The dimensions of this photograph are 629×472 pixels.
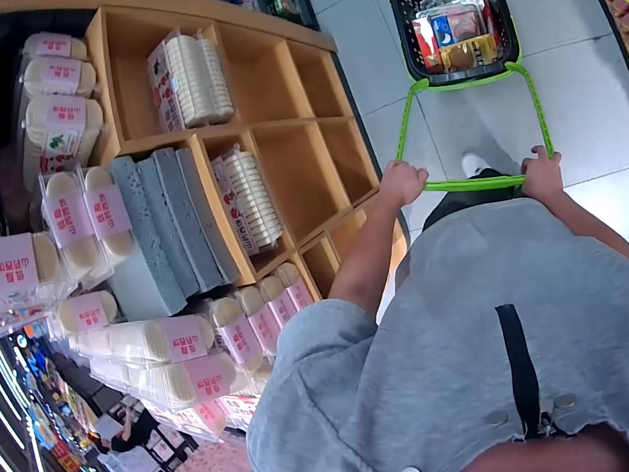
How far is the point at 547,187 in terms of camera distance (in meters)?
0.485

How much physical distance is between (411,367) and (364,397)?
0.158 feet

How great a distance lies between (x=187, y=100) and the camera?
2.212 feet

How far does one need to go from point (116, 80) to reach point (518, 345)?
94.4 cm

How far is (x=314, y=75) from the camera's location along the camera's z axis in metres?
1.353

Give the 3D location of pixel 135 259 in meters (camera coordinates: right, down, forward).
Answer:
(-0.346, 0.047, 0.575)

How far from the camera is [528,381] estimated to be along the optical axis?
184 mm

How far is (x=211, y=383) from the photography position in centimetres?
57.7

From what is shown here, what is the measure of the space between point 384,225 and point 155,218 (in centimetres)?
43.4

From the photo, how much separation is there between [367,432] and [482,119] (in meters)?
1.340

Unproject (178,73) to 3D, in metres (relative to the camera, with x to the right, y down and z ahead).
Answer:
(-0.336, -0.358, 0.666)

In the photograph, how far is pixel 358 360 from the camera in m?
0.279

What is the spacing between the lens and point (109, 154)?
0.554m

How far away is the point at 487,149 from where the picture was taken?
3.983 feet

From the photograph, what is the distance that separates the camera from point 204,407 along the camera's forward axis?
31.15 inches

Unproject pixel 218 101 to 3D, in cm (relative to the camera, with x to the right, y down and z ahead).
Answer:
(-24.1, -30.7, 73.0)

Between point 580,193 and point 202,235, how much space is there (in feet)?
4.201
